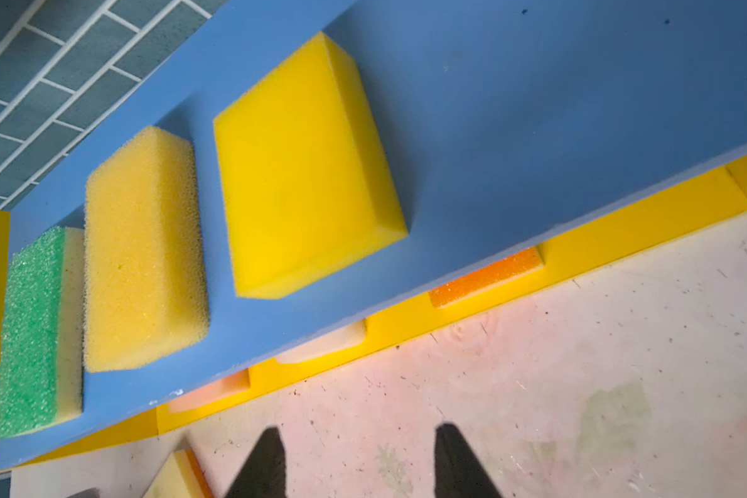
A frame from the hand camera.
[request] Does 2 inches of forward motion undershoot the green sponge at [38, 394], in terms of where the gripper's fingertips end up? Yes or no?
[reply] Yes
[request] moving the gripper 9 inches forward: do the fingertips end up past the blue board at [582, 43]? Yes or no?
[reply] Yes
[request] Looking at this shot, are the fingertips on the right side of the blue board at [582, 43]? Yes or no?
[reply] No
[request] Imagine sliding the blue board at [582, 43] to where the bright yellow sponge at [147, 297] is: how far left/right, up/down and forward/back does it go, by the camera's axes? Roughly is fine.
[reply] 7 inches to the left; 4 inches down; 2 inches forward
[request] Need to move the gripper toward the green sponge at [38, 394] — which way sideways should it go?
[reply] Left
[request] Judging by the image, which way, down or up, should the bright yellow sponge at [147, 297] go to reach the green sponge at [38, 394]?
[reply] Down
